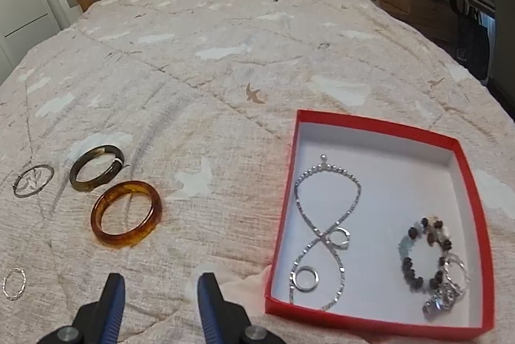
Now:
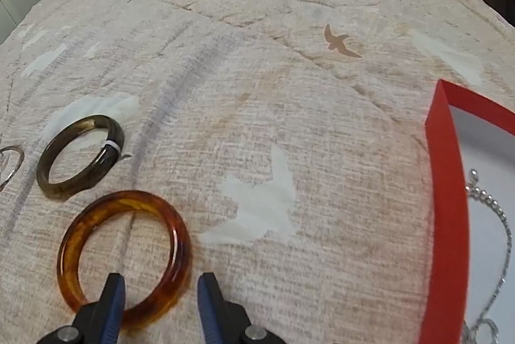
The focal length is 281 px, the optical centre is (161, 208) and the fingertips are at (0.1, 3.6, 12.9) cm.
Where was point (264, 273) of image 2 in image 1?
[195, 209]
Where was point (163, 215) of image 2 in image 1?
[148, 190]
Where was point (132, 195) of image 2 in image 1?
[131, 183]
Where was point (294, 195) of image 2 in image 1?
[211, 177]
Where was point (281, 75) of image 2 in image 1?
[213, 120]
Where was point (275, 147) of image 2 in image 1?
[203, 157]
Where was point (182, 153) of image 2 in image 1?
[156, 163]
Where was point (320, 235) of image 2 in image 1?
[222, 192]
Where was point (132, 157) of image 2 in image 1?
[130, 166]
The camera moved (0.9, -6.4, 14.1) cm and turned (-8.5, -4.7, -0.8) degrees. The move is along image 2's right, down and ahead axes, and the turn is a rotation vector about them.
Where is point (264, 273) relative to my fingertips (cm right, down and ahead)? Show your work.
Same point in image 1: (195, 209)
Lens distortion: small
Without the rotation = (195, 209) rotated by (8.5, 4.7, 0.8) degrees = (219, 167)
Parallax in y = 167 - 273 = -106 px
Pixels from centre = 167 - 208 = -41 px
Depth = (focal length * move down - pixels from centre * move ahead) / parallax = (281 * (-6.4) - (-41) * 14.1) / (-106) = (-1798.4 - (-578.1)) / (-106) = -1220.3 / (-106) = 11.5 cm
Right of the camera ~ 4.5 cm
Down from the camera ~ 2.8 cm
From the fingertips = (right, down, depth) - fingertips = (4.5, 2.8, 11.5) - (0.1, 3.6, 12.9) = (4.4, -0.8, -1.4) cm
Between the fingers? maybe
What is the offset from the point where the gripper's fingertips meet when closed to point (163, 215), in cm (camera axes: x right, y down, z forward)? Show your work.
Same point in image 1: (148, 190)
Lens distortion: small
Without the rotation = (148, 190) rotated by (8.5, 4.7, 0.8) degrees = (172, 147)
Parallax in y = 147 - 215 = -68 px
Pixels from centre = 147 - 208 = -61 px
Depth = (focal length * move down - pixels from centre * move ahead) / parallax = (281 * (-6.4) - (-61) * 14.1) / (-68) = (-1798.4 - (-860.1)) / (-68) = -938.3 / (-68) = 13.8 cm
Right of the camera = (x - centre x) * depth / focal length = (163 - 161) * 13.8 / 281 = 0.1 cm
Down from the camera = (y - centre y) * depth / focal length = (215 - 208) * 13.8 / 281 = 0.3 cm
From the fingertips = (right, down, depth) - fingertips = (0.1, 0.3, 13.8) - (0.1, 3.6, 12.9) = (0.0, -3.3, 0.9) cm
Between the fingers? no
